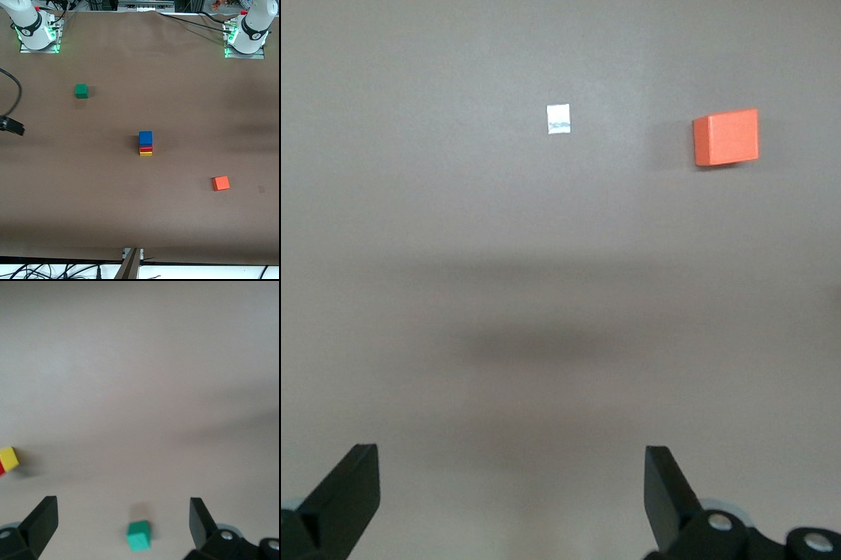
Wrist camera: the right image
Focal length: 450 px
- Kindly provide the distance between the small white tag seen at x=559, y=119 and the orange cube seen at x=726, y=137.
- ~17.2 cm.
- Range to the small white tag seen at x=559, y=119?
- ~48.9 cm.
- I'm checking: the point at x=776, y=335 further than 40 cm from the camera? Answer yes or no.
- Yes.
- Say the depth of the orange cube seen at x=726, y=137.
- ~45.9 cm.
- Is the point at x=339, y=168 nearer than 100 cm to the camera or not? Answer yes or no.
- Yes.
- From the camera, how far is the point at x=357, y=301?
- ~53.0 cm.
